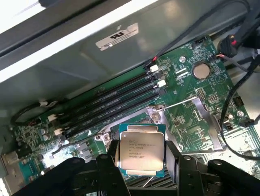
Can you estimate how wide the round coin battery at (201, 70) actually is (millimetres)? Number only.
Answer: 24
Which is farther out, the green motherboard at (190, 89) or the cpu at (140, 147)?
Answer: green motherboard
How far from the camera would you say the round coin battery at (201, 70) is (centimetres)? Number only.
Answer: 20.5
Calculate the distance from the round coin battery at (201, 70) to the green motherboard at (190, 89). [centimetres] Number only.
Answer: 2.7
